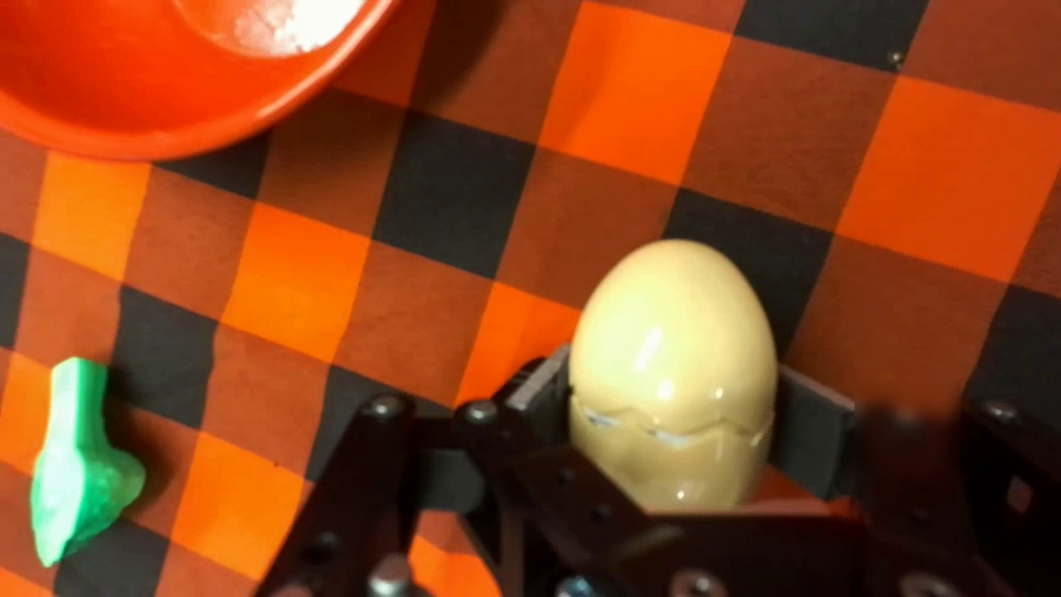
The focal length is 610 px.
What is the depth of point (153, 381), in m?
0.214
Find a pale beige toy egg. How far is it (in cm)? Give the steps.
Position in the image: (673, 331)
Edges: (568, 375), (777, 375)
Size in the image = 777 - 568 = 209 px
Real size ≈ 4.8 cm
Depth = focal length × real size / size in the image = 610 × 4.8 / 209 = 14.0 cm
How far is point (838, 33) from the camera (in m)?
0.161
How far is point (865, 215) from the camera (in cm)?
16.3
